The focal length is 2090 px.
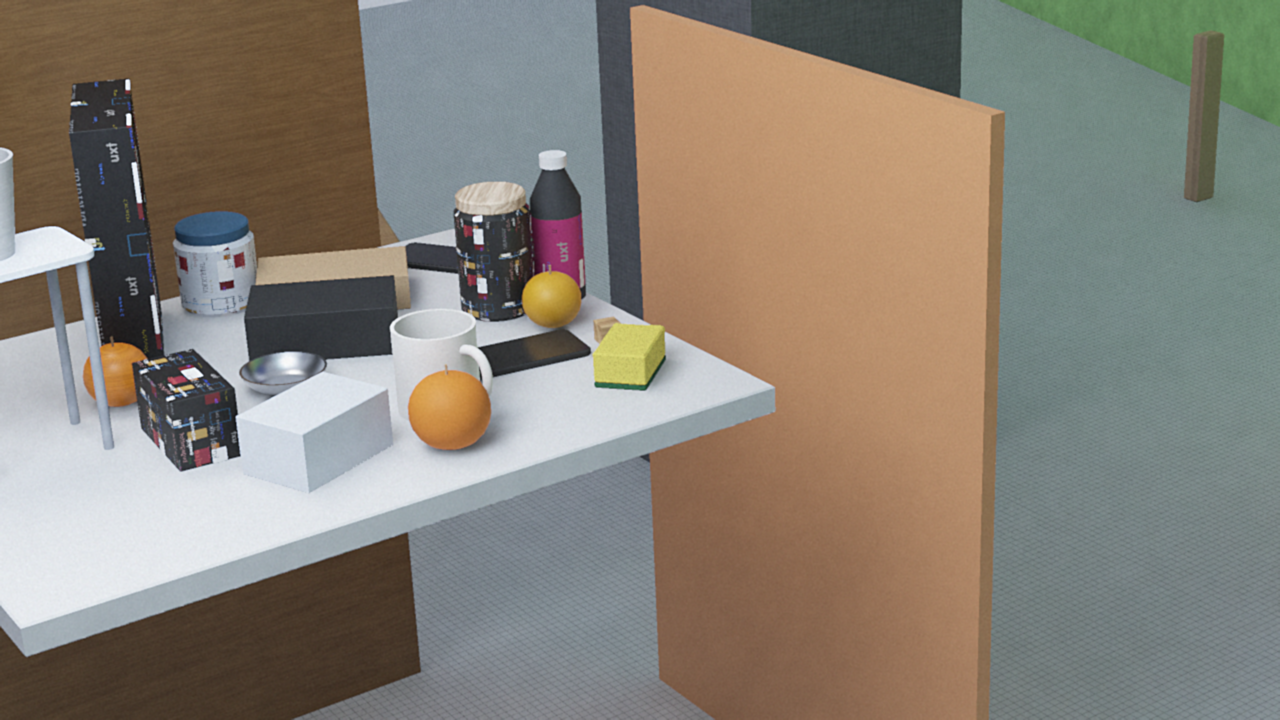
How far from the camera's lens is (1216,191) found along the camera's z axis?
5.006 meters

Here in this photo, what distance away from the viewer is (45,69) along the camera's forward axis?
2.512m

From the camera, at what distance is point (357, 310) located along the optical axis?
7.261 feet

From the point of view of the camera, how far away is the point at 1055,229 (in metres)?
4.803

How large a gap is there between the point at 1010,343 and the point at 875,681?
5.598ft

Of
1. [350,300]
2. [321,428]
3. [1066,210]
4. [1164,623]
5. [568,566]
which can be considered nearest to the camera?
[321,428]

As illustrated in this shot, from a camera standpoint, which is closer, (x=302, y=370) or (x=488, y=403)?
(x=488, y=403)

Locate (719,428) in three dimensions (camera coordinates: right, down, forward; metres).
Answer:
(0.080, 0.069, 2.093)

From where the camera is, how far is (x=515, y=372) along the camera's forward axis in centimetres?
217.8

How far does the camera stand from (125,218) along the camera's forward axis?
6.997ft

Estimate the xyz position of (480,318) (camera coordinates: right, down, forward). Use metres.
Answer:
(-0.176, -0.046, 2.311)

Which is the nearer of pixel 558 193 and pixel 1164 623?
pixel 558 193

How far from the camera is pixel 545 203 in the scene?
2.312 metres

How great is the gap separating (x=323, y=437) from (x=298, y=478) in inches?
1.74

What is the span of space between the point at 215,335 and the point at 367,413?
0.399 m

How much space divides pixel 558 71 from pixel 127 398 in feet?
14.058

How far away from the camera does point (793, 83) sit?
7.975 ft
